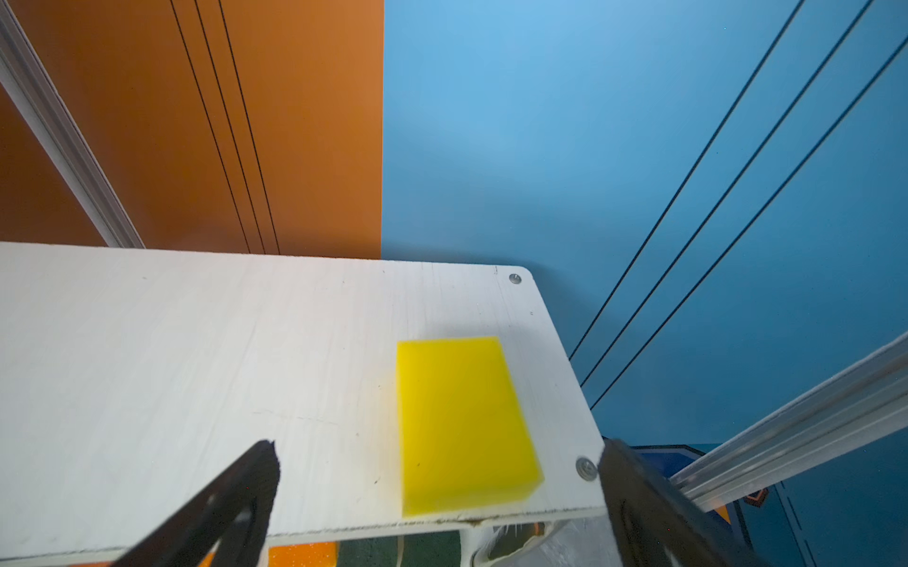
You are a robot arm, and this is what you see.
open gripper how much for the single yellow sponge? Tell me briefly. My estimate is 69 mm.
